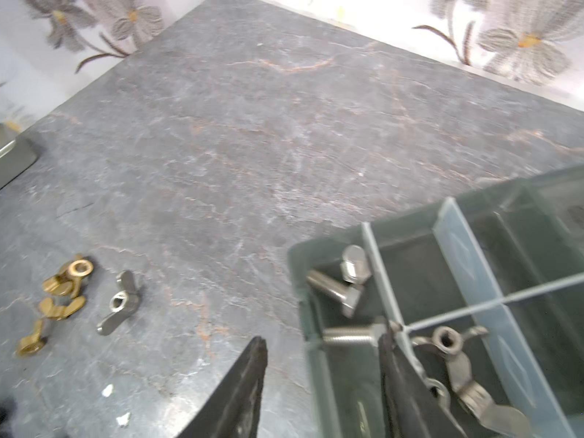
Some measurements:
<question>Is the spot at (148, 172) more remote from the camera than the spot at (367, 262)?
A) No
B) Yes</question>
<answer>B</answer>
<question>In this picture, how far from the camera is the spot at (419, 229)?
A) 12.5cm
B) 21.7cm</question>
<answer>B</answer>
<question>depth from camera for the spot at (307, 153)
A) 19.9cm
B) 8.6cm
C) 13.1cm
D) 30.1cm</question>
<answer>D</answer>
